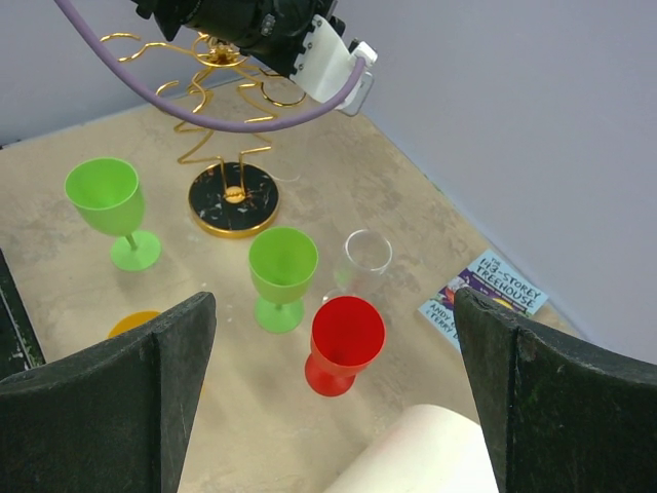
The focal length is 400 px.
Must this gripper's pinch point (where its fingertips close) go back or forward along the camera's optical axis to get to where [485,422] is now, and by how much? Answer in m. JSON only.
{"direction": "back", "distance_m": 0.029}

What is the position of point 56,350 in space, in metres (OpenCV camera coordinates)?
(-0.379, 0.134, 0.542)

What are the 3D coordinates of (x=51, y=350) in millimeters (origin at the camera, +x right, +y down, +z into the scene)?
(-385, 134, 540)

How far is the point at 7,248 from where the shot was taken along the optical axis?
0.605m

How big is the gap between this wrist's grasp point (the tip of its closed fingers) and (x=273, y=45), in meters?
0.293

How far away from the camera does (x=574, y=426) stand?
2.94 inches

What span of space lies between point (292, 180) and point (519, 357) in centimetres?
69.3

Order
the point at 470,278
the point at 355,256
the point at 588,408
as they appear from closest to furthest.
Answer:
the point at 588,408, the point at 355,256, the point at 470,278

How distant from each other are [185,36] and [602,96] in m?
0.735

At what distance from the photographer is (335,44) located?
338mm

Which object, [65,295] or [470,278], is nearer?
[65,295]

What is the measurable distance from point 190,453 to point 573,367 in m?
0.539

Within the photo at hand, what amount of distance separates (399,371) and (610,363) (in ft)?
1.802

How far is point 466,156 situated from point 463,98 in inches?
4.09

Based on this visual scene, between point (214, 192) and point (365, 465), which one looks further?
point (214, 192)

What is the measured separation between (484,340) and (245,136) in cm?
75.8

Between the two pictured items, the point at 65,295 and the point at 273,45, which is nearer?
the point at 273,45

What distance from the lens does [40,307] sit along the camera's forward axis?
0.567m

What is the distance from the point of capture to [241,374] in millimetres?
564

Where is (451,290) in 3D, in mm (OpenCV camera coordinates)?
(192, 63, 668)

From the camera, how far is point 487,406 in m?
0.118

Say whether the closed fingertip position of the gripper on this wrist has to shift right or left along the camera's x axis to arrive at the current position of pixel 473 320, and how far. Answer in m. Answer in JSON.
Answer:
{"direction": "right", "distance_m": 0.045}

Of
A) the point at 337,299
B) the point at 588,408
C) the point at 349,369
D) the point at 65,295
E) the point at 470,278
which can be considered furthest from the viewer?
the point at 470,278

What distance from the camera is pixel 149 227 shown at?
0.660 meters

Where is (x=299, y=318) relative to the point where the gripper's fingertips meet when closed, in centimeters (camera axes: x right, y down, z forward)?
(-5.4, 8.6, 46.7)

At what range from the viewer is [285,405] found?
0.553m

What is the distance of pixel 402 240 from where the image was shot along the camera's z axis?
2.388ft
